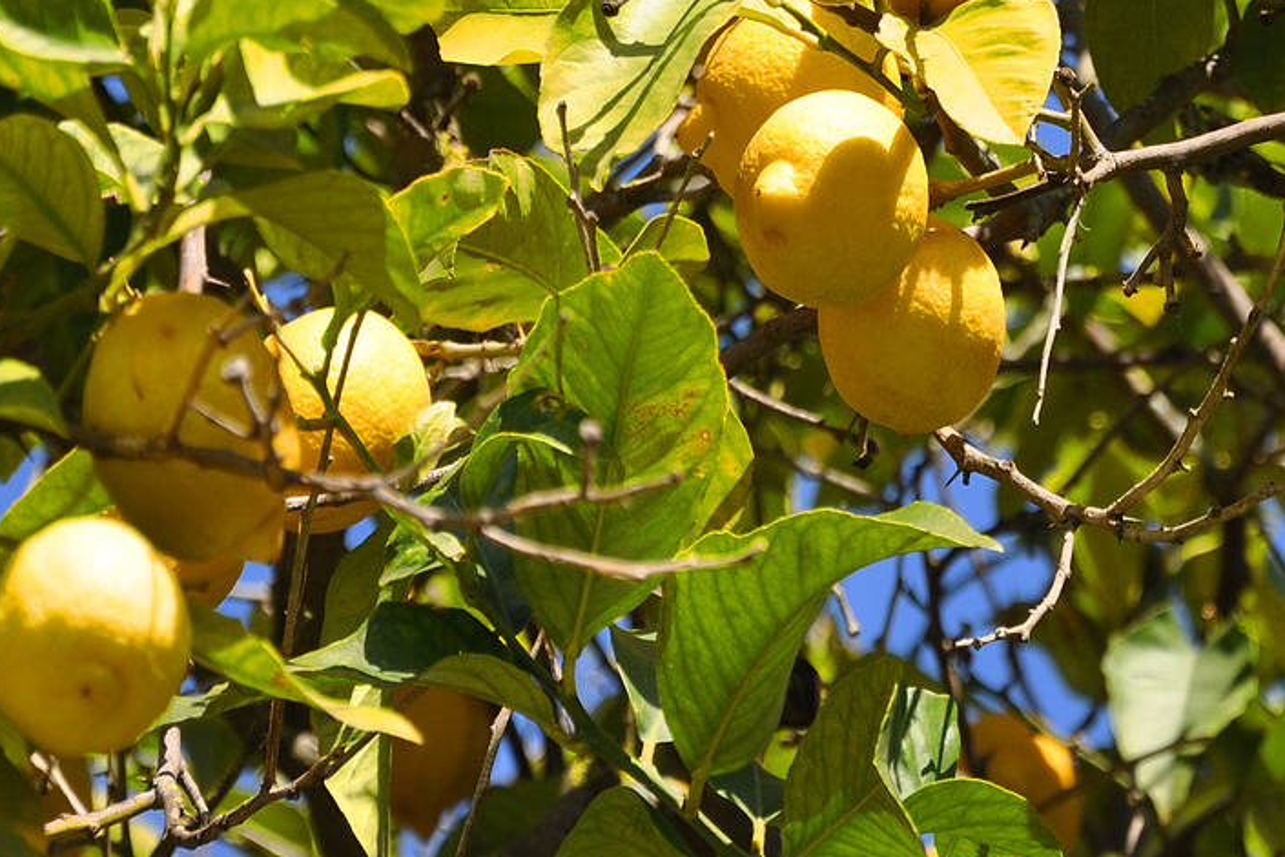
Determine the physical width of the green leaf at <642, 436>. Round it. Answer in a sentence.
A gripper closing on the green leaf at <642, 436> needs an opening of about 7 cm.
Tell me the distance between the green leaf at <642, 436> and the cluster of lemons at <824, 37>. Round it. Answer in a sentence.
In the real scene, the green leaf at <642, 436> and the cluster of lemons at <824, 37> are separated by 15 cm, point to point.
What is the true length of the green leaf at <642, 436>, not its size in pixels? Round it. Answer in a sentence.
The length of the green leaf at <642, 436> is about 11 cm.
